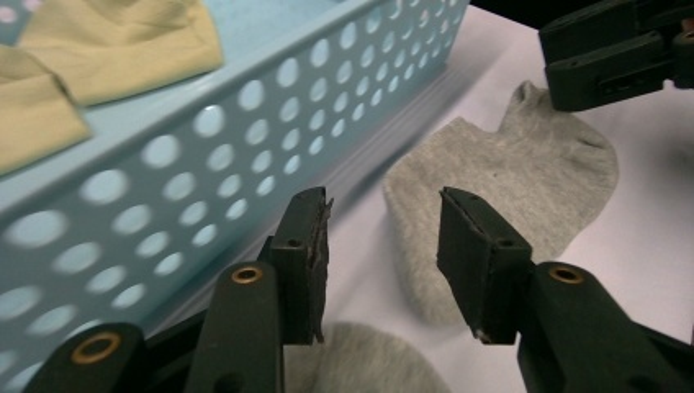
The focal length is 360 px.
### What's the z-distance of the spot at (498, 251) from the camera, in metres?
About 0.068 meters

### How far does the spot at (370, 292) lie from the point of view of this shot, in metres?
About 0.144 meters

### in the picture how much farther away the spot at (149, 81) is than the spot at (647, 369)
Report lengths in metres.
About 0.150 meters

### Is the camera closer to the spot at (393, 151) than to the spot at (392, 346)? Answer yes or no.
No

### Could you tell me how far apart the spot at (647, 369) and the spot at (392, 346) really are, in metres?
About 0.094 meters

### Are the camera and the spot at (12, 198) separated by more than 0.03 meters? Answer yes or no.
Yes

